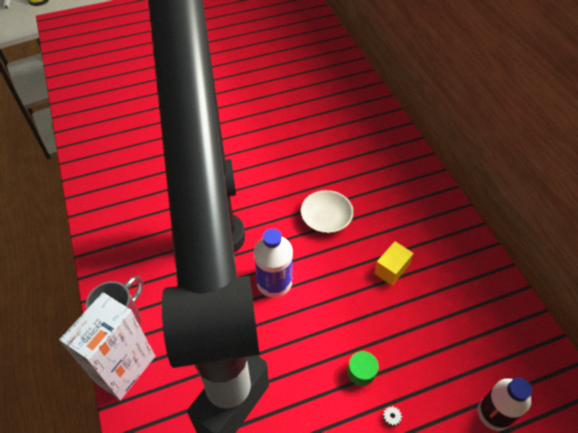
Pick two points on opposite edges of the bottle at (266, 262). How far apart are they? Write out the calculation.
Real span ~ 6.0 cm
Opposite edges: (254, 264), (290, 261)
Apparent span = sqrt((290 - 254)**2 + (264 - 261)**2) = 36 px
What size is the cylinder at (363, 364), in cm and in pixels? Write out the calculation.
Real span ~ 5.2 cm
Opposite edges: (357, 384), (367, 353)
Apparent span = sqrt((367 - 357)**2 + (384 - 353)**2) = 33 px
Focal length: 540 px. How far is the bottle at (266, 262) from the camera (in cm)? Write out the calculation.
Distance = focal length * real span / apparent span = 540 * 6.0 / 36 = 90.0 cm
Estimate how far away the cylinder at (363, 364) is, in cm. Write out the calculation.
Distance = focal length * real span / apparent span = 540 * 5.2 / 33 = 85.1 cm
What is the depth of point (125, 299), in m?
0.93
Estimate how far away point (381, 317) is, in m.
0.94
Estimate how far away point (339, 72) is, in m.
1.34
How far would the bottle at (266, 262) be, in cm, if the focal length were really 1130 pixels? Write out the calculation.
Distance = focal length * real span / apparent span = 1130 * 6.0 / 36 = 188.3 cm
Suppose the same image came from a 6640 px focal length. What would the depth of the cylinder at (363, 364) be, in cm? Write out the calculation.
Distance = focal length * real span / apparent span = 6640 * 5.2 / 33 = 1046.3 cm
